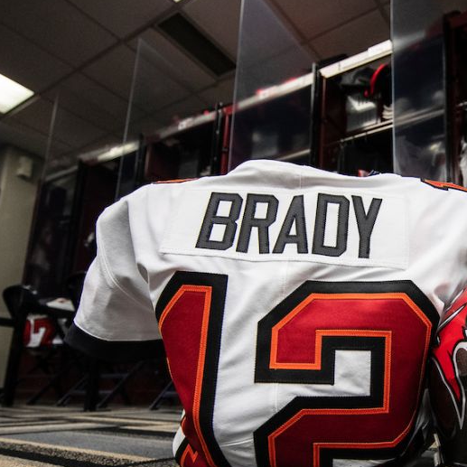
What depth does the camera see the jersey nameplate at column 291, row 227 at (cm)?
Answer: 64.6 centimetres or so.
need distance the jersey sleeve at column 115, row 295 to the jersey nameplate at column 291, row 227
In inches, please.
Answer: I get 9.9 inches.
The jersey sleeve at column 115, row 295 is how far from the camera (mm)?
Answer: That's 717 millimetres.
